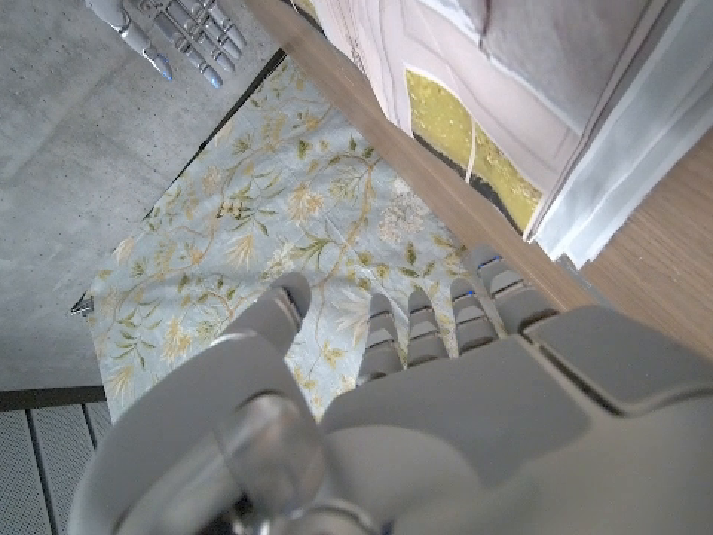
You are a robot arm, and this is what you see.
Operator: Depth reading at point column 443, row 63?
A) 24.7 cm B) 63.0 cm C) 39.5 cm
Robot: A
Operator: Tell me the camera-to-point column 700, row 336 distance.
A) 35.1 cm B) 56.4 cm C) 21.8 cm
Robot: C
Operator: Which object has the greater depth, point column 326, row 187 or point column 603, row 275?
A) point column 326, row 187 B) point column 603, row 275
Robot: A
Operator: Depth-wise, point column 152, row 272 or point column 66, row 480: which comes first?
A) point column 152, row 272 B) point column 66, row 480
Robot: A
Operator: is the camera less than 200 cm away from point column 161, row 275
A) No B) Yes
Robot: B
